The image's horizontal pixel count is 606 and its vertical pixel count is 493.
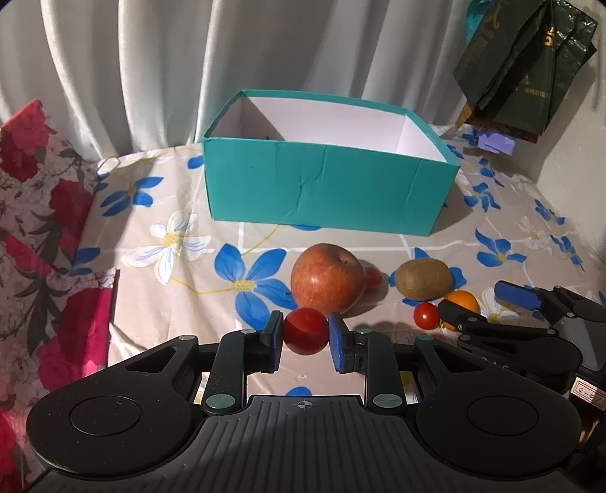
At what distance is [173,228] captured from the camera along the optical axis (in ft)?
1.01

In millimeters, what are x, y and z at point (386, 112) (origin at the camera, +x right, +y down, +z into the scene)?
(141, -231, 422)

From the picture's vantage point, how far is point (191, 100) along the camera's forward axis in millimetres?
418

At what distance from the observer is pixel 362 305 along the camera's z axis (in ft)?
0.89

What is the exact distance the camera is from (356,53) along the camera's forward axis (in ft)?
1.50

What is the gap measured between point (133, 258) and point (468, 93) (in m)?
0.63

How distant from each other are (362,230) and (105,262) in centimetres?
31.5

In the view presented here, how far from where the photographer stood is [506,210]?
0.43m

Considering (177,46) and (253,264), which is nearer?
(253,264)

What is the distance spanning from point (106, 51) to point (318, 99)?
15.03 inches

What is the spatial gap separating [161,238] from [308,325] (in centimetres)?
25.1

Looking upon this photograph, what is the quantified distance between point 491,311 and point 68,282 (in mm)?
495

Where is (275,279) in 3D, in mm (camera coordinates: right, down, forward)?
(-28, 30, 284)

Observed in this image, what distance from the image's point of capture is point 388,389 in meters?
0.07

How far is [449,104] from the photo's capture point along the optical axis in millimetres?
620

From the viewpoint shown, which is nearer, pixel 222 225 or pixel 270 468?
pixel 270 468

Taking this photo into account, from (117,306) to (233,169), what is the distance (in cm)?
18.7

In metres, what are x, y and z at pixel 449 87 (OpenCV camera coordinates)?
(0.380, -0.419, 0.574)

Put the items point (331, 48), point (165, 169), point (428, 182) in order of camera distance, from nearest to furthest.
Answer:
point (428, 182)
point (165, 169)
point (331, 48)

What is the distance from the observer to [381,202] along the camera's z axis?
0.31 metres

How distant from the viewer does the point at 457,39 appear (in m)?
0.45

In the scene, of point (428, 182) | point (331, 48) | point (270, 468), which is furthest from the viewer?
point (331, 48)
